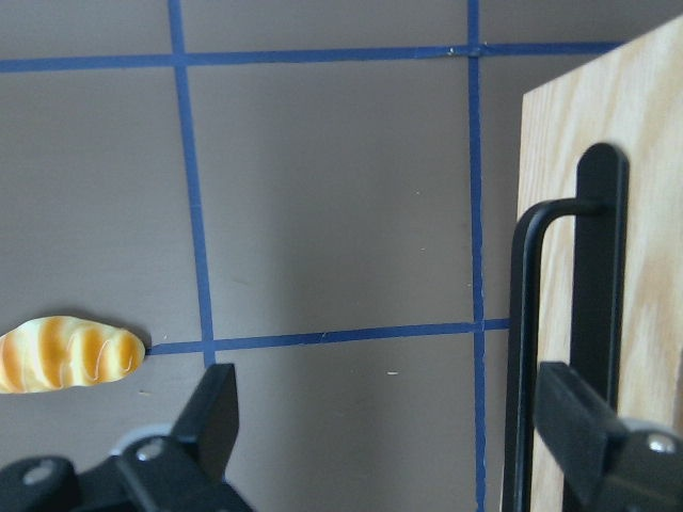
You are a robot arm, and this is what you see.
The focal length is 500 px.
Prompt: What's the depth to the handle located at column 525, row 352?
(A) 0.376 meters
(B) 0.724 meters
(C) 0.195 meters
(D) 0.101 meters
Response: C

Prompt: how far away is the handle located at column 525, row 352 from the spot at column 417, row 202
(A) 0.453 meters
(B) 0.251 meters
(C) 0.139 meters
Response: B

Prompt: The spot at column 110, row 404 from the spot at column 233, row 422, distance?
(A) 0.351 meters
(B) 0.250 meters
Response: A

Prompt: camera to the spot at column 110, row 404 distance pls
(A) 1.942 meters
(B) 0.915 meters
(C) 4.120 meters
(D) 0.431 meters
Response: D

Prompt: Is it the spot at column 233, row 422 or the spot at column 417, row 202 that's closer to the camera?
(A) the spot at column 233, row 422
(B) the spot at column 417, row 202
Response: A

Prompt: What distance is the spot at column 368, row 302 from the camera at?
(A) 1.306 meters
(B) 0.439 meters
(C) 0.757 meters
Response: B

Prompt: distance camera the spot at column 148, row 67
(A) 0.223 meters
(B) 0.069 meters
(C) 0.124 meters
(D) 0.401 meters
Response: D

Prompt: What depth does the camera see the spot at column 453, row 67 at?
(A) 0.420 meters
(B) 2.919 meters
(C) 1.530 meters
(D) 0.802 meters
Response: A

